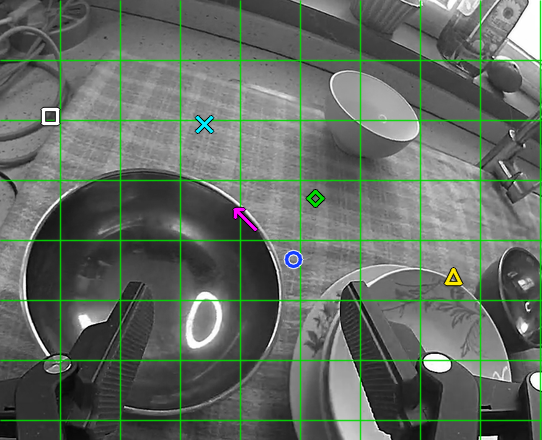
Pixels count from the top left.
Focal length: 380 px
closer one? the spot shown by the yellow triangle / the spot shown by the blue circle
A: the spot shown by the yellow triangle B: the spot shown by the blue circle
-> B: the spot shown by the blue circle
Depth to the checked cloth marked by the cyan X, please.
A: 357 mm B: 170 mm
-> A: 357 mm
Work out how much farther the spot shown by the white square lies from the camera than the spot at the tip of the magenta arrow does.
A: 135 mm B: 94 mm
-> B: 94 mm
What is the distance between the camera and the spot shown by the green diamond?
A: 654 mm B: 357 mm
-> B: 357 mm
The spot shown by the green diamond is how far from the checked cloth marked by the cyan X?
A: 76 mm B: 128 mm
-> B: 128 mm
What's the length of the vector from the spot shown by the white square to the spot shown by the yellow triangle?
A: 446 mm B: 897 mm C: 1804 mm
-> A: 446 mm
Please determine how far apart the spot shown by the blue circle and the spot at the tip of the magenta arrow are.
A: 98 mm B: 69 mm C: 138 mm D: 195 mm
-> A: 98 mm
